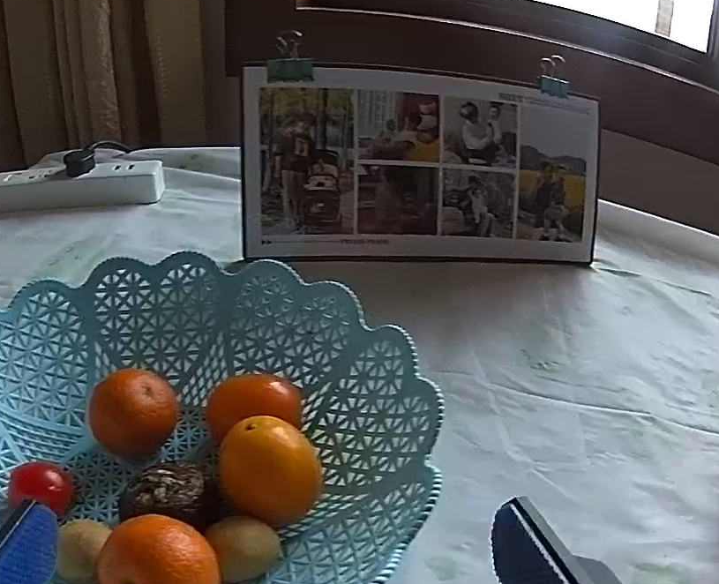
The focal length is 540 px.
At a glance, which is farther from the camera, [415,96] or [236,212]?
[236,212]

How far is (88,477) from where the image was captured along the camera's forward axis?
0.203 meters

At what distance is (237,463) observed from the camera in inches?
7.14

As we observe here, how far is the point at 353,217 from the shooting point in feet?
1.297

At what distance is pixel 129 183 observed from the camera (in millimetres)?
461

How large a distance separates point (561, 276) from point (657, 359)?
111mm

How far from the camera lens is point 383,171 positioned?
39.2 cm

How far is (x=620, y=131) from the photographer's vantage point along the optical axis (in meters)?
0.745

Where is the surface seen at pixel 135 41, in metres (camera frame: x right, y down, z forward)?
(-0.309, -0.377, 0.687)

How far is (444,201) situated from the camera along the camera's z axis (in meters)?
0.407

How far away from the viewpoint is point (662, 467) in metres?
0.251

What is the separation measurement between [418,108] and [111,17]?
52.2cm

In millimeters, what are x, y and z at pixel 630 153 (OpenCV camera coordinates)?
(419, -218, 740)

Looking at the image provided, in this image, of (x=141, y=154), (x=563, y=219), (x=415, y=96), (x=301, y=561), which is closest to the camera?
(x=301, y=561)

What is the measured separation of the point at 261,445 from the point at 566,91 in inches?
14.79

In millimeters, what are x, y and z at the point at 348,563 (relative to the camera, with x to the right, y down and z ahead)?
(-1, 87, 159)

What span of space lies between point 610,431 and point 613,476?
0.112 feet

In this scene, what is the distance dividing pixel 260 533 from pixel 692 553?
0.204m

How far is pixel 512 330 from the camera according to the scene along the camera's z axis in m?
0.345

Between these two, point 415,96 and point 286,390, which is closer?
point 286,390

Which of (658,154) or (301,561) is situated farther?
(658,154)

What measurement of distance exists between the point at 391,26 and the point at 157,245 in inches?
21.43

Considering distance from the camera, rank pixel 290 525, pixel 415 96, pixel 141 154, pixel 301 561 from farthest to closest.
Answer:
pixel 141 154 → pixel 415 96 → pixel 290 525 → pixel 301 561
